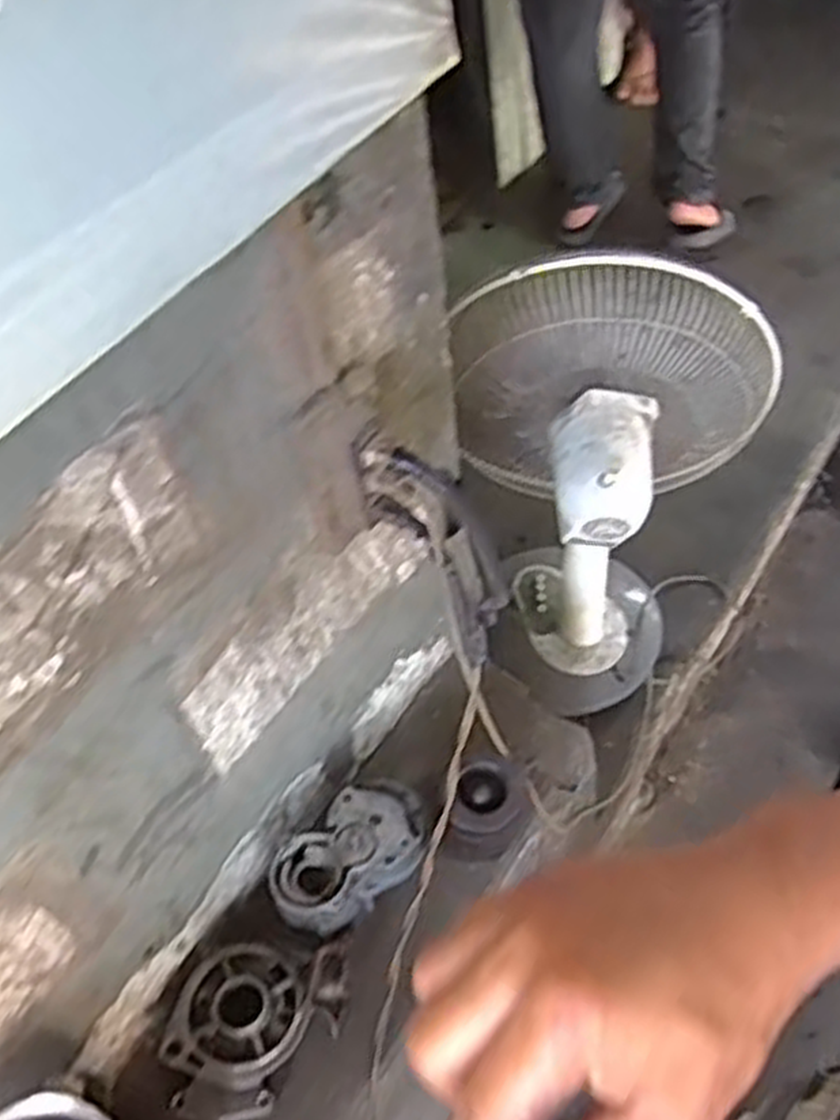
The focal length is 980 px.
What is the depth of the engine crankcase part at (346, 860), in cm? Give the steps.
Edges: (284, 922), (415, 796)
True size ≈ 16.2 cm
Size in the image = √((415 - 284)² + (922 - 796)²) = 182 px
Depth = focal length · true size / size in the image = 980 · 16.2 / 182 = 87.2 cm
